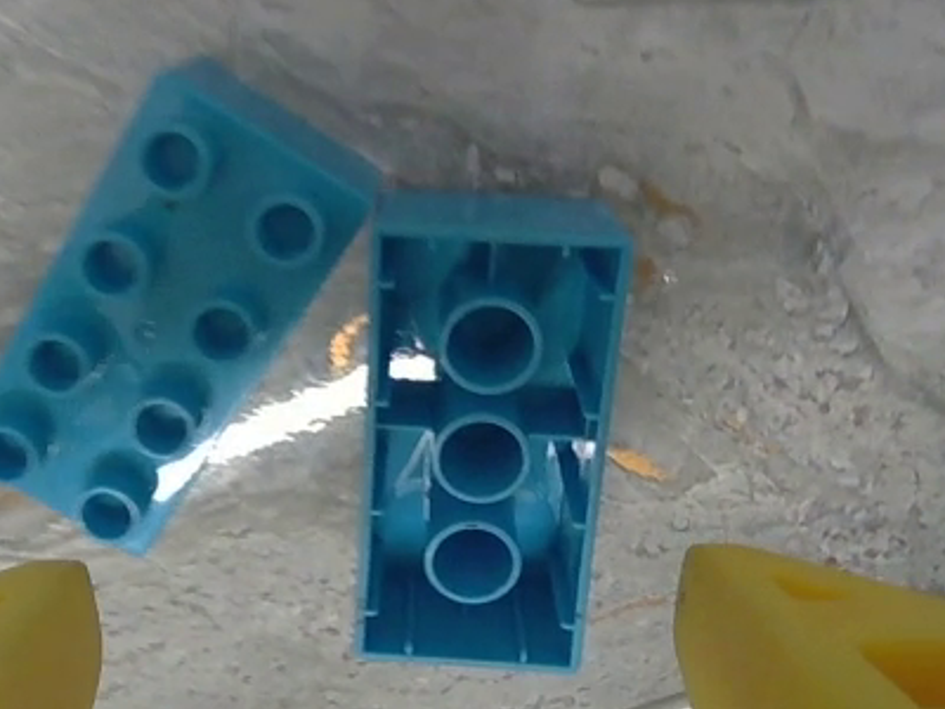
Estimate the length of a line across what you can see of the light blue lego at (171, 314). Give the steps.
Real size ≈ 3.0 cm
Endpoints: (64, 245), (260, 373)
Size in the image = √((260 - 64)² + (373 - 245)²) = 234 px
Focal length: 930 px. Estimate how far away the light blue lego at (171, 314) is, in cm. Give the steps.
Distance from the camera = focal length · real size / size in the image = 930 · 3.0 / 234 = 11.9 cm
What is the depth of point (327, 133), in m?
0.132
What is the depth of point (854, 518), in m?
0.145
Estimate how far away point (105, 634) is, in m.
0.160
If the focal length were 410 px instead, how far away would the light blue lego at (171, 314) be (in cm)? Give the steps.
Distance from the camera = focal length · real size / size in the image = 410 · 3.0 / 234 = 5.3 cm
